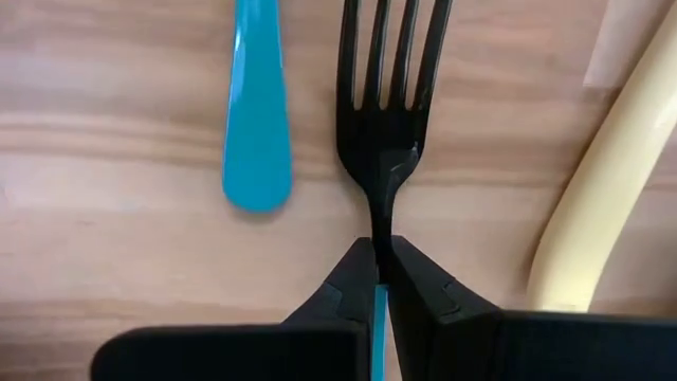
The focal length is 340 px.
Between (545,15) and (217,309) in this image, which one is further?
(217,309)

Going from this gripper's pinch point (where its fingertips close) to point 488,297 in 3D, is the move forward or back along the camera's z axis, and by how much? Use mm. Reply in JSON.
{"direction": "forward", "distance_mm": 19}

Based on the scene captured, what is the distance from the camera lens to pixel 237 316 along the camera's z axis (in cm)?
12.7

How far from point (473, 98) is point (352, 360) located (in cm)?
8.7

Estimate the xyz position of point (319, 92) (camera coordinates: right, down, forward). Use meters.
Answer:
(-0.008, -0.028, 0.098)

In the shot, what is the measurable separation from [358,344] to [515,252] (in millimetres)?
105

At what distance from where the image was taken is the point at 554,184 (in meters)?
0.112

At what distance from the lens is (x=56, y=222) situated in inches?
4.29

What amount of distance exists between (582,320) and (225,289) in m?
0.112

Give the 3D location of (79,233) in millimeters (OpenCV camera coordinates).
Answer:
(-87, 13, 111)

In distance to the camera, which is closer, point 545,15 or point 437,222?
point 545,15

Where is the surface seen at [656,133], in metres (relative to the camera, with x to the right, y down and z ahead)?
(0.088, -0.017, 0.096)

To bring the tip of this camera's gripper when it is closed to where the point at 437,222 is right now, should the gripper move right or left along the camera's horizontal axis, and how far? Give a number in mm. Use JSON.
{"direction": "right", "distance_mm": 20}

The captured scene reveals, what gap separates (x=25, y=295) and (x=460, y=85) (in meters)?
0.161

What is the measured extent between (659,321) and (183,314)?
0.133 meters

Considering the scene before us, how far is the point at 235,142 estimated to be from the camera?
9.9cm

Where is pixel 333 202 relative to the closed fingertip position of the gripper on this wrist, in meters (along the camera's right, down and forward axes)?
(-0.015, -0.015, 0.002)

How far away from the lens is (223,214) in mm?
111

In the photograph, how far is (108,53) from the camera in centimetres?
9.1

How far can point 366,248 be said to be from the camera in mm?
94

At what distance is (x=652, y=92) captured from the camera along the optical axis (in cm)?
9.4

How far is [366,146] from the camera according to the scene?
9.8 centimetres

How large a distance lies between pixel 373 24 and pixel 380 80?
0.014m

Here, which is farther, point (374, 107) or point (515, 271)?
point (515, 271)

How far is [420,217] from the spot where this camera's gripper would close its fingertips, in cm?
1.8
